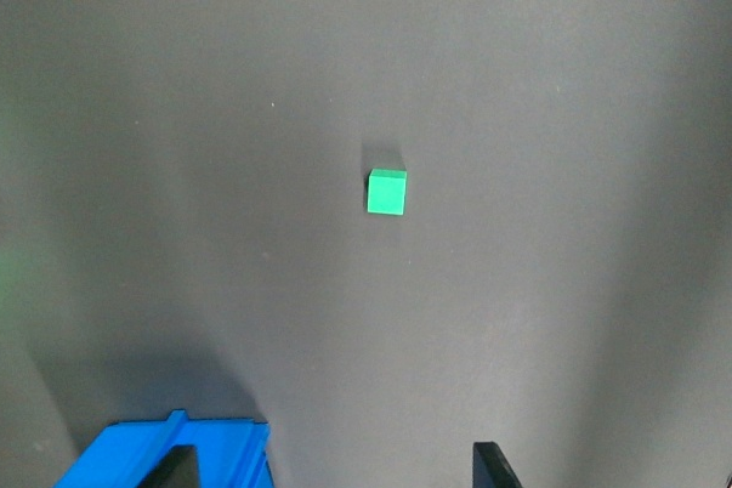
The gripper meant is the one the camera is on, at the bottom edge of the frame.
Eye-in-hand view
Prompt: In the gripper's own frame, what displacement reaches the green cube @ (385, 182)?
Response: Right: 27 mm, then up: 145 mm, then forward: 295 mm.

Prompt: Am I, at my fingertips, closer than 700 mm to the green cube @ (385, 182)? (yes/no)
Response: Yes.

